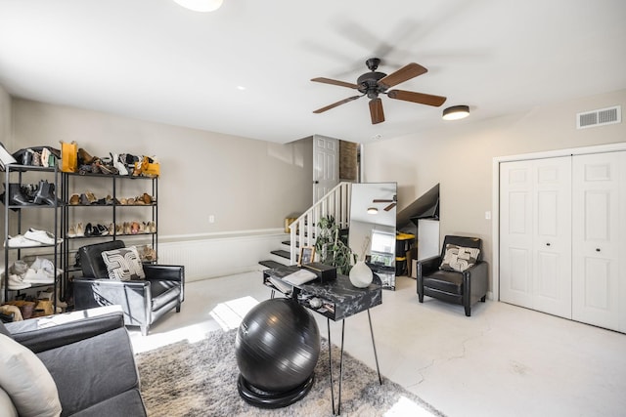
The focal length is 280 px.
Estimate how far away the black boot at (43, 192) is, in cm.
289.3
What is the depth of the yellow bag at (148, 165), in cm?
384.3
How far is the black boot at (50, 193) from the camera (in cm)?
291.8
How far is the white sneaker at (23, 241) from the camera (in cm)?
276.4
